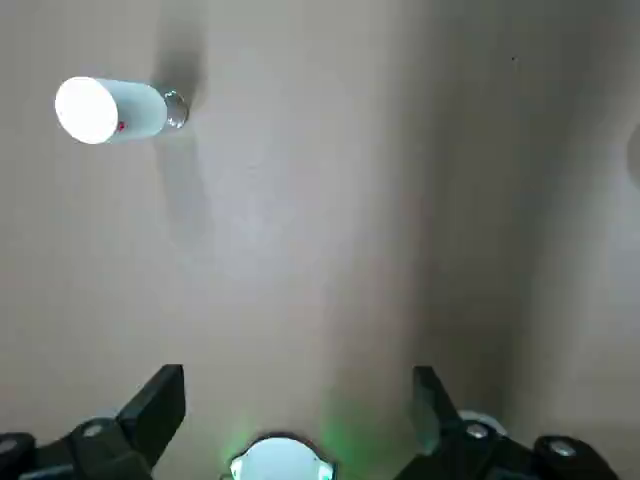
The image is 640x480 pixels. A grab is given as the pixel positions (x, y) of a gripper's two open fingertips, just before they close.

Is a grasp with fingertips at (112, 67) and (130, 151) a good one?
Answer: Yes

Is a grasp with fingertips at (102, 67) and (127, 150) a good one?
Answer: Yes

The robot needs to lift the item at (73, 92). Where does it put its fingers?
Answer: [[98, 68], [112, 152]]

